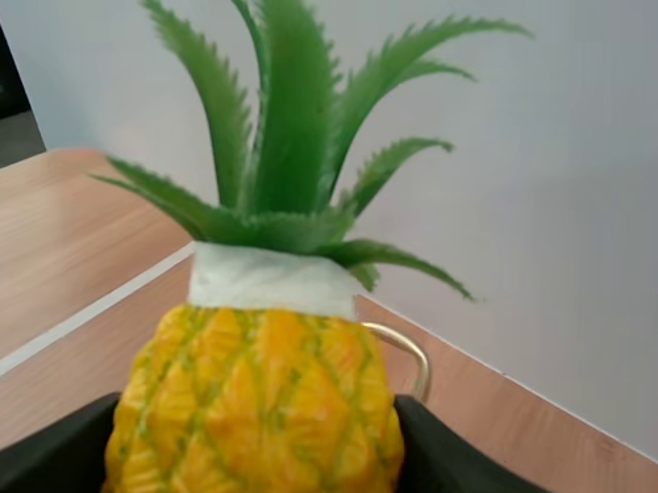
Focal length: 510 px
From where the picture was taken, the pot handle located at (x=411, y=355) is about 37.1 cm away.
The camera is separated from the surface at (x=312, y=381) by 8.4 cm.
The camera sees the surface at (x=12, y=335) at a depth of 33.8 cm.
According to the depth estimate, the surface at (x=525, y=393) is 35.4 cm from the camera.
